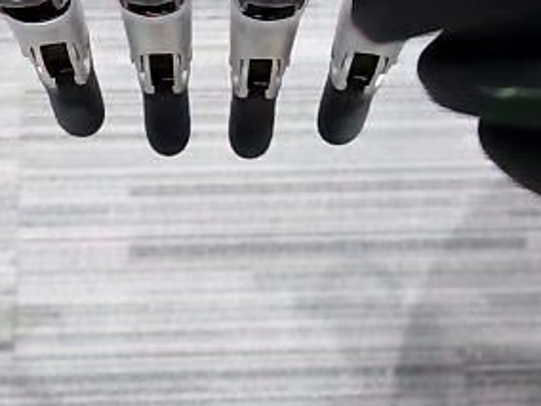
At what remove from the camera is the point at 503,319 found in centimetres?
57.5

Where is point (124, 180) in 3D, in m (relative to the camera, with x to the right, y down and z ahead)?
(-0.150, -0.023, 0.590)

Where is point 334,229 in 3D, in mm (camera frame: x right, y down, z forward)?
(63, 28, 591)

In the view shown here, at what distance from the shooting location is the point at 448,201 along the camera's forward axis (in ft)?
2.014

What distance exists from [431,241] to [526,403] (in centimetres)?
17.8

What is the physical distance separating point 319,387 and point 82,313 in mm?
238

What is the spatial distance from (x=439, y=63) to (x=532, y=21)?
11 millimetres

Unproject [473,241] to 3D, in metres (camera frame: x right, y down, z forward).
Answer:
(0.203, 0.041, 0.601)

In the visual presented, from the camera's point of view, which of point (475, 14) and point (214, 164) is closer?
point (475, 14)

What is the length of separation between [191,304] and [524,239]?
343 mm

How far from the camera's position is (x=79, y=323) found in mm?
533

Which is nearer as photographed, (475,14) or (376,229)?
(475,14)

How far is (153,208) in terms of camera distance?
58.1 centimetres

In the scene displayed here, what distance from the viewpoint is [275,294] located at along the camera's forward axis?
22.09 inches

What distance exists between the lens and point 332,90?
6.56 inches

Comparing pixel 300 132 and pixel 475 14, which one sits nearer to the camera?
pixel 475 14

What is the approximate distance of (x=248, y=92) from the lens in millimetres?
170

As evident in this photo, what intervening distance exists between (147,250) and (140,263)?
0.051ft

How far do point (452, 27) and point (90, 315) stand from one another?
0.521 m

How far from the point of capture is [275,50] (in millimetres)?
152

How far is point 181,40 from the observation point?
151 millimetres
